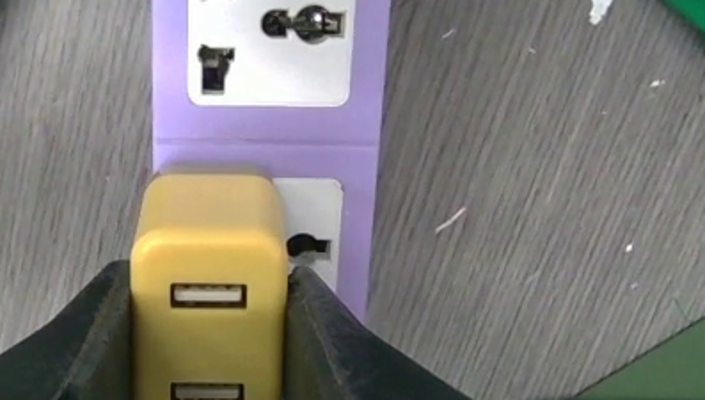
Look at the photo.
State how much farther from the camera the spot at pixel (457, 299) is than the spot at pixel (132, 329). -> 9.7 centimetres
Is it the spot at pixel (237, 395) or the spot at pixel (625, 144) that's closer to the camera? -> the spot at pixel (237, 395)
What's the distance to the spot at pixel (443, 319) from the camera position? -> 21.9 centimetres
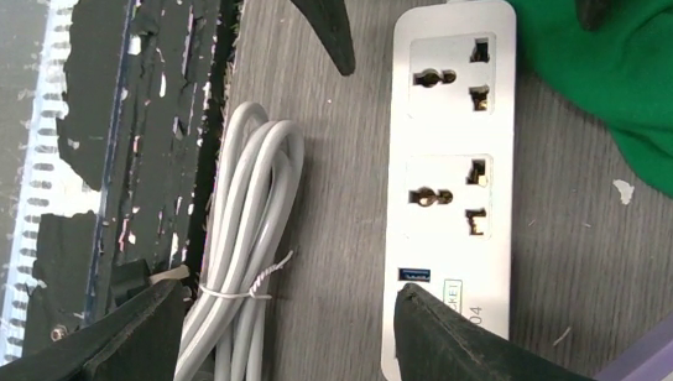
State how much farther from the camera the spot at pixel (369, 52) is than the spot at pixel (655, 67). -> 6.4 centimetres
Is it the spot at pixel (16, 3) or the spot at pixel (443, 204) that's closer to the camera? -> the spot at pixel (443, 204)
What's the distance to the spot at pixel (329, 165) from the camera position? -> 26.7 centimetres
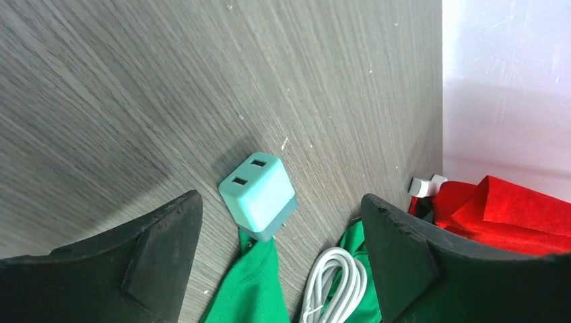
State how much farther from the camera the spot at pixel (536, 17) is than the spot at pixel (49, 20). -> 27.9 centimetres
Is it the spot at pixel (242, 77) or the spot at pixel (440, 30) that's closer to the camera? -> the spot at pixel (242, 77)
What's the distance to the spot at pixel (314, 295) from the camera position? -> 29.9 centimetres
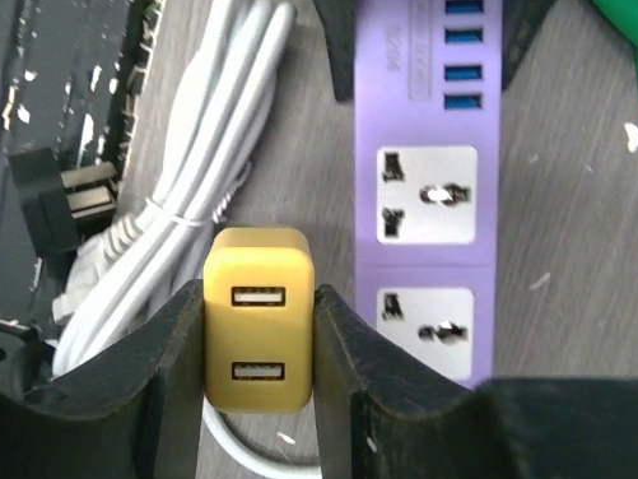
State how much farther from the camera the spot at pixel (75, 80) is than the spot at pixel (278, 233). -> 7.7 centimetres
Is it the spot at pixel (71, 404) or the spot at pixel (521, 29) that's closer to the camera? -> the spot at pixel (71, 404)
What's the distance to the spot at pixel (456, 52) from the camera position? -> 18.5 centimetres
